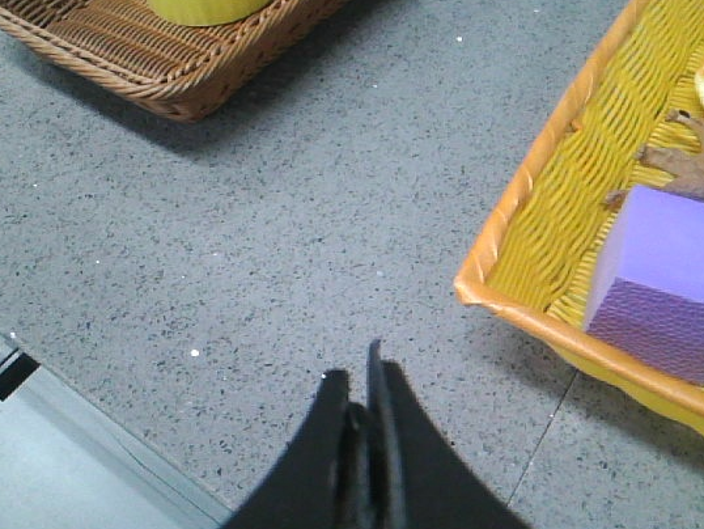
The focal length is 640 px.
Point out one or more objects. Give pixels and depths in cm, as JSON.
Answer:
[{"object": "purple block", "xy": [678, 282], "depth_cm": 27.5}]

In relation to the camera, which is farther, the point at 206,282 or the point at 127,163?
the point at 127,163

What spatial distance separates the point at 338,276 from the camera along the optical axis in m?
0.379

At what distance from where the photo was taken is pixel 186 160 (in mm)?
442

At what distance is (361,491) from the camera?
3.68 inches

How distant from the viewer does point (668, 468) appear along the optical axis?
12.01 inches

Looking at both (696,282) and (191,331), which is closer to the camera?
(696,282)

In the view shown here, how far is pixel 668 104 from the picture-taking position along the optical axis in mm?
427

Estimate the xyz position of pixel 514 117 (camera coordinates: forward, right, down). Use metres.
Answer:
(0.448, 0.114, -0.103)

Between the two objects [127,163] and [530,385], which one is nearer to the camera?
[530,385]

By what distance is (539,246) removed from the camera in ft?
1.073

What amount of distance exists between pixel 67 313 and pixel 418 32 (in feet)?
1.094

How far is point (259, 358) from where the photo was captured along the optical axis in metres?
0.351

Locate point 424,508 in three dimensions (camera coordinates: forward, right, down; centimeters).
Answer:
(7.2, 0.8, 2.6)

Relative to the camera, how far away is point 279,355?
0.351 m

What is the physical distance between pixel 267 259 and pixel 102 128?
0.178 m

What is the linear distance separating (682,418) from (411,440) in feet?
0.757

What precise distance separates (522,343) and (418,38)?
27.6 cm
